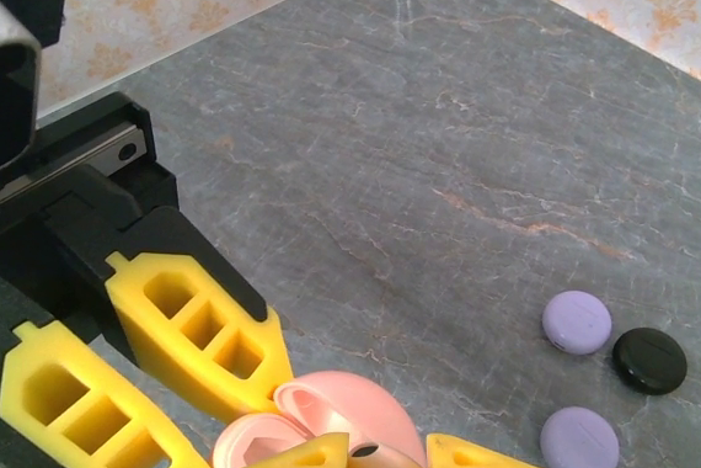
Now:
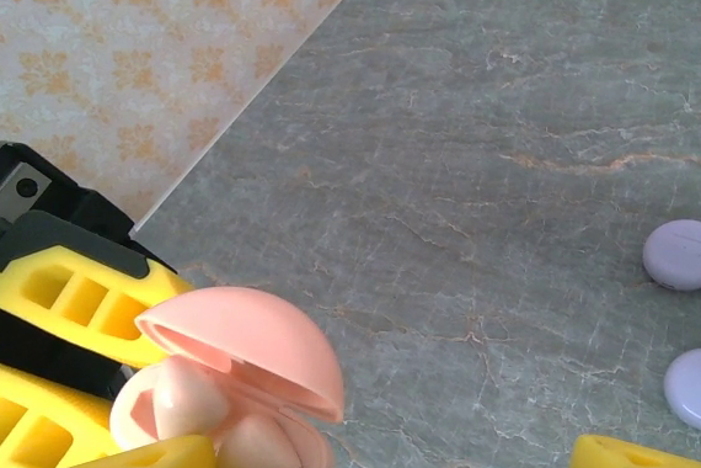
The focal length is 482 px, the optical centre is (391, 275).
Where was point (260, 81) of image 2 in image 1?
[192, 35]
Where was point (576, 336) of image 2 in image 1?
[470, 375]
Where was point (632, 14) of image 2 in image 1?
[567, 106]
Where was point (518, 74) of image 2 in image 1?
[463, 122]
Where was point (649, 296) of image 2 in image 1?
[541, 352]
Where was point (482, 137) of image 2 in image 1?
[419, 167]
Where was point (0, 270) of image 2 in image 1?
moved
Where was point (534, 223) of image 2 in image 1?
[452, 260]
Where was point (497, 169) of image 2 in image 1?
[427, 201]
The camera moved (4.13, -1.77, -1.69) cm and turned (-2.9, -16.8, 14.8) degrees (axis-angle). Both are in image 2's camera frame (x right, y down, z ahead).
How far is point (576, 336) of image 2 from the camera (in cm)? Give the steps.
Match in image 1: (470, 375)
Lens distortion: small
Corrected for the turn = (470, 375) rotated by (2.9, 16.8, -14.8) degrees = (647, 314)
Parallax in x = 647 - 576 = 71 px
Pixels from centre = 647 - 391 = 256 px
Depth = (focal length * move right - pixels from centre * move ahead) / parallax = (482 * 4.13 - 256 * (-1.69)) / 71 = (1990.66 - (-432.64)) / 71 = 2423.3 / 71 = 34.1 cm
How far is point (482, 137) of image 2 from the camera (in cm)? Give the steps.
Match in image 1: (419, 167)
Lens distortion: small
Corrected for the turn = (419, 167) rotated by (2.9, 16.8, -14.8) degrees = (532, 112)
Parallax in x = 532 - 482 = 50 px
Pixels from centre = 532 - 391 = 141 px
Depth = (focal length * move right - pixels from centre * move ahead) / parallax = (482 * 4.13 - 141 * (-1.69)) / 50 = (1990.66 - (-238.29)) / 50 = 2228.95 / 50 = 44.6 cm
